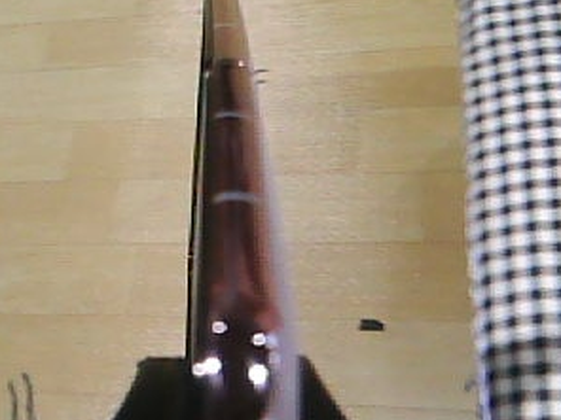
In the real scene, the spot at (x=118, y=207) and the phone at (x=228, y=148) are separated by 1.49 metres, point to point.
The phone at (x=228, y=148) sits 0.12 metres from the camera.
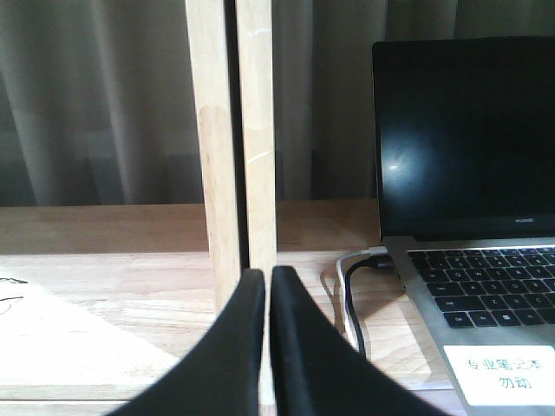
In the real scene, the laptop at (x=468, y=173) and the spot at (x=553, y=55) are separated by 0.16 metres, point to point.
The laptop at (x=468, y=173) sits 0.47 metres from the camera.
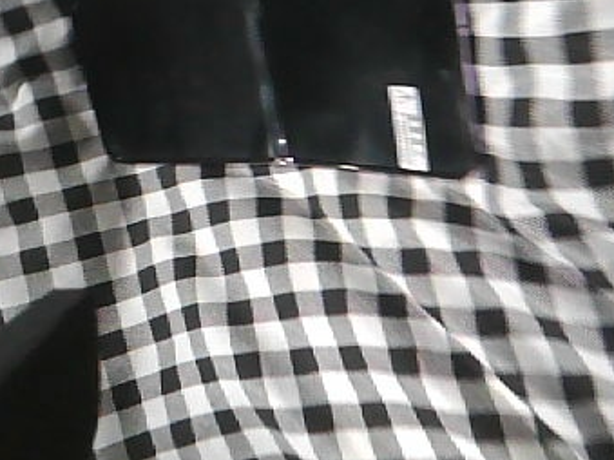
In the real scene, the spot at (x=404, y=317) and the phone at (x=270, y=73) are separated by 0.10 metres, point to point.
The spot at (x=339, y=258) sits 0.33 metres from the camera.
